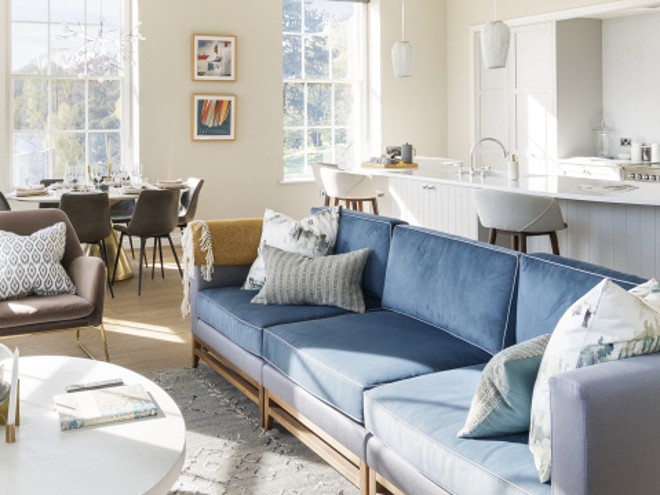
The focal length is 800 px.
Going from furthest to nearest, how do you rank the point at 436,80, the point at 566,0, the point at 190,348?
the point at 436,80 > the point at 566,0 > the point at 190,348

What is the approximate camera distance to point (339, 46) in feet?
29.2

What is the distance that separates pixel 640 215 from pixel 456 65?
468cm

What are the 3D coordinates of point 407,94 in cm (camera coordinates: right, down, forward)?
(86, -174, 906)

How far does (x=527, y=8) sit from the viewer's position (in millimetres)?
8121

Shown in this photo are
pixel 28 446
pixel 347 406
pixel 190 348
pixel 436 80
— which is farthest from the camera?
pixel 436 80

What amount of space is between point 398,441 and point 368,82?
276 inches

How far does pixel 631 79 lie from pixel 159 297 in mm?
5130

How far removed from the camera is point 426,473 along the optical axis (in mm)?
2296

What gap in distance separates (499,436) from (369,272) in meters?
1.64

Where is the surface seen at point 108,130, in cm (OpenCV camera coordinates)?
(-219, -116, 769)

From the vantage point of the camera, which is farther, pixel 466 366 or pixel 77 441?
pixel 466 366

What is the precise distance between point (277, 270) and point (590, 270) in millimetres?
1565

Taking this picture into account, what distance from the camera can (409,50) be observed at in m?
7.46

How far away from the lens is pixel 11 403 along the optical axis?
230 cm

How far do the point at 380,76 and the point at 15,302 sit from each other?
5769mm

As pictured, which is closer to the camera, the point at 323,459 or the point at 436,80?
the point at 323,459

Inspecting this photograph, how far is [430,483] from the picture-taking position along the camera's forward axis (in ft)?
7.51

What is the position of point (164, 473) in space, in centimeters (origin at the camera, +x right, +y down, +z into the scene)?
(-43, 58, 209)

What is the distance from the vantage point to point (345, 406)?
274 cm

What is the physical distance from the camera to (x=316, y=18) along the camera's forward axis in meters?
8.71

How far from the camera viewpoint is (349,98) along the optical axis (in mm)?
9006

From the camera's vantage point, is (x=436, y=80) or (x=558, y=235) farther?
(x=436, y=80)
